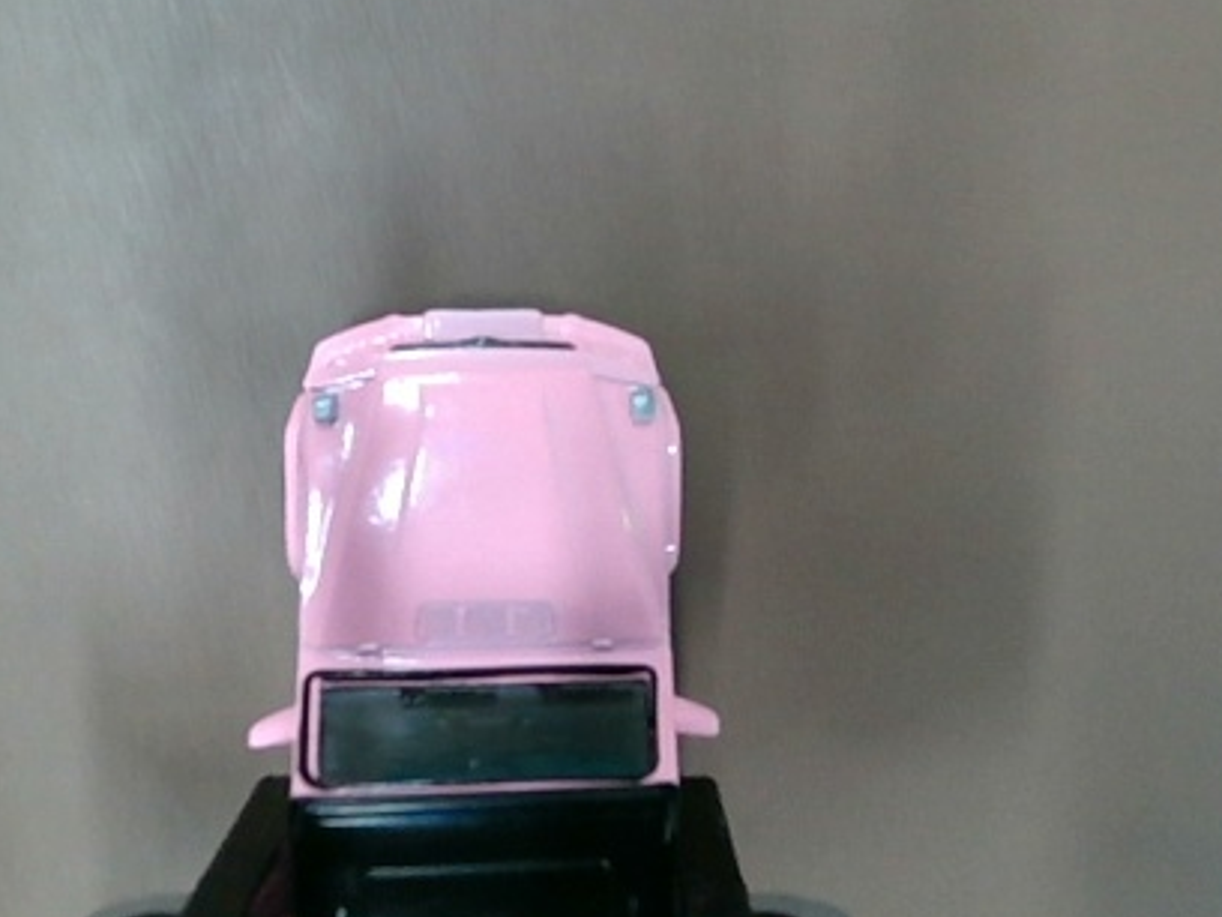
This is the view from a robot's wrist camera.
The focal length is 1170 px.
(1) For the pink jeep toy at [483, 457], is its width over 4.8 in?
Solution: Nope.
